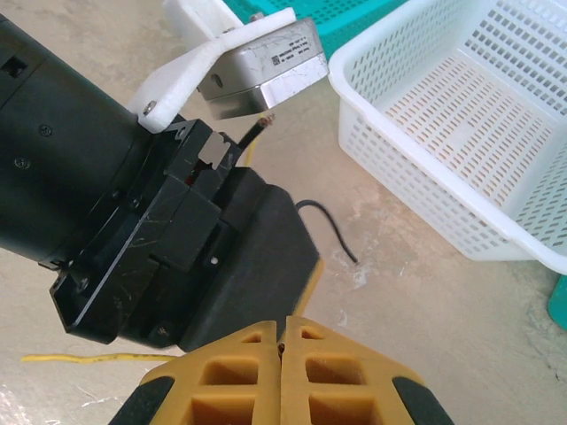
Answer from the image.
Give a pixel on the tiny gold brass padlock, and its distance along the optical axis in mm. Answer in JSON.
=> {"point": null, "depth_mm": null}
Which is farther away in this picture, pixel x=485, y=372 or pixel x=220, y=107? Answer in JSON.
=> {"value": "pixel x=485, y=372"}
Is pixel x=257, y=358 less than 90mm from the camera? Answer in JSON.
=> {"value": true}
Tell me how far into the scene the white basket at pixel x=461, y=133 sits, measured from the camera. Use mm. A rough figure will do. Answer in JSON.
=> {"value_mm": 426}
